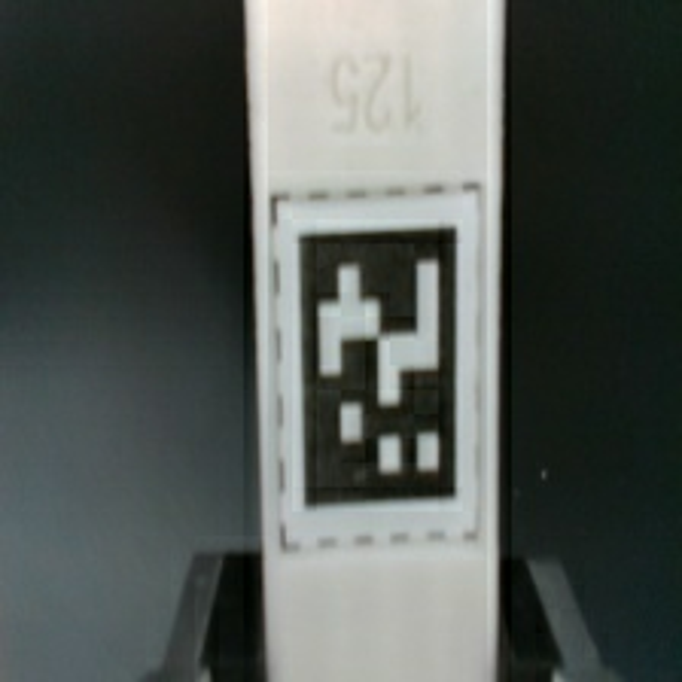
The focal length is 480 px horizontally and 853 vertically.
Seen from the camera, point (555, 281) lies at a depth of 11.7 centimetres.
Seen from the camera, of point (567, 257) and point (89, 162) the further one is point (567, 257).
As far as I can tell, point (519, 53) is 10.7 centimetres from the camera.
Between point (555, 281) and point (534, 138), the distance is 2.1 centimetres.
